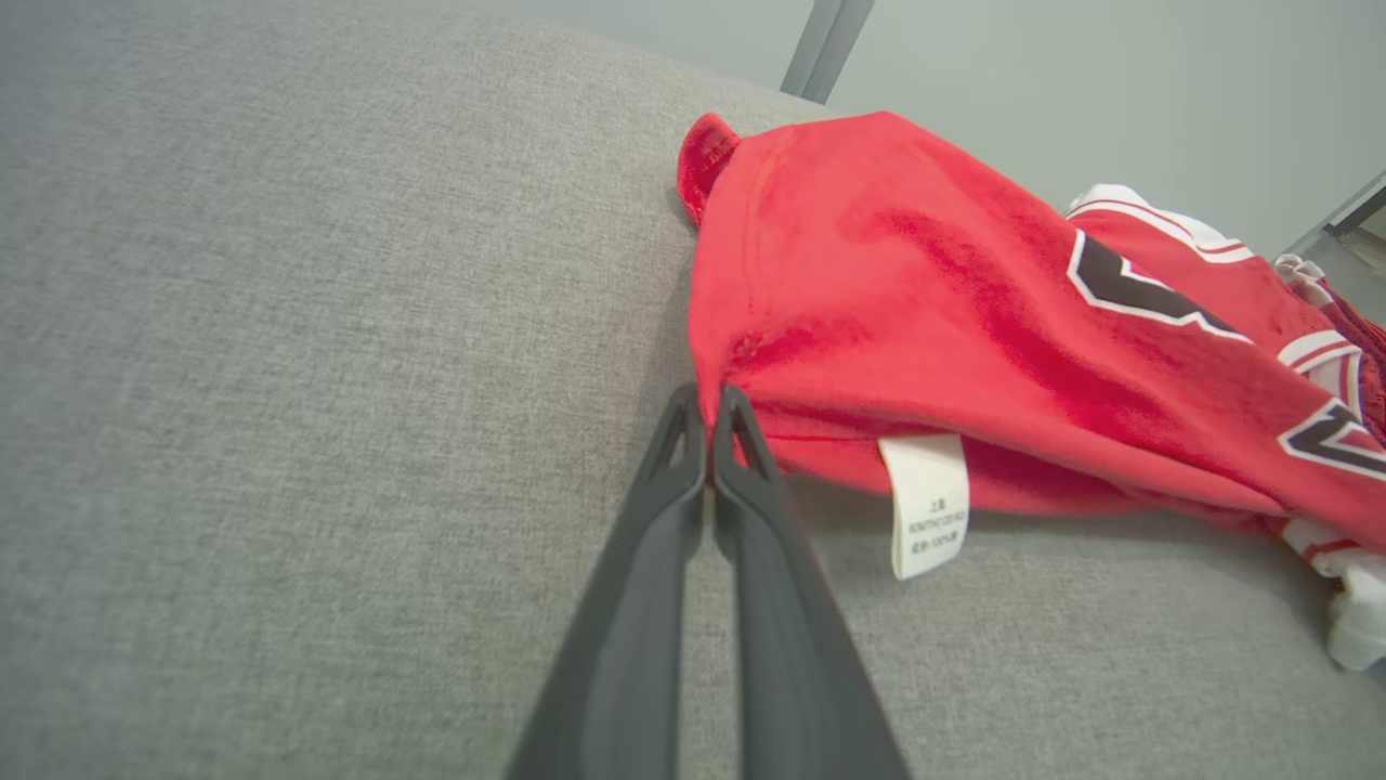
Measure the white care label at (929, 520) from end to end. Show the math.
Actual size ~ 3.2 cm
Edges: (920, 437), (935, 567)
Size in the image = sqrt((935 - 920)**2 + (567 - 437)**2) = 131 px
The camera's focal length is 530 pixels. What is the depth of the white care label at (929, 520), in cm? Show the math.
Distance from the camera = focal length * actual size / size in the image = 530 * 3.2 / 131 = 12.9 cm
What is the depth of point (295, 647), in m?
0.098
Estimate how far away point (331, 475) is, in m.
0.117
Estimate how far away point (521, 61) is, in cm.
26.0
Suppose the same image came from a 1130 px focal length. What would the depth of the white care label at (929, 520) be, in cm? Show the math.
Distance from the camera = focal length * actual size / size in the image = 1130 * 3.2 / 131 = 27.6 cm
